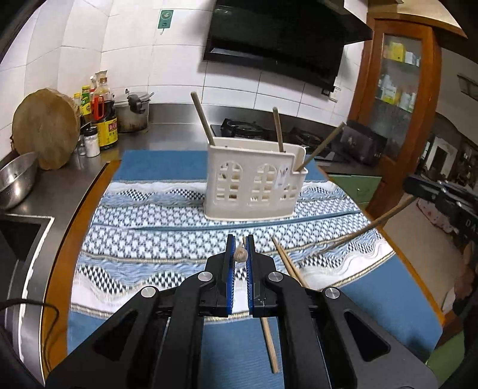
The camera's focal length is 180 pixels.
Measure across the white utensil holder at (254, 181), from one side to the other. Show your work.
Physical size ≈ 15.7 cm
Edges: (253, 220), (259, 140)
Size in the image = √((259 - 253)² + (220 - 140)²) = 80 px
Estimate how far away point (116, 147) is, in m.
0.60
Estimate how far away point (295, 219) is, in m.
0.39
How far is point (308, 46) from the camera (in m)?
0.81
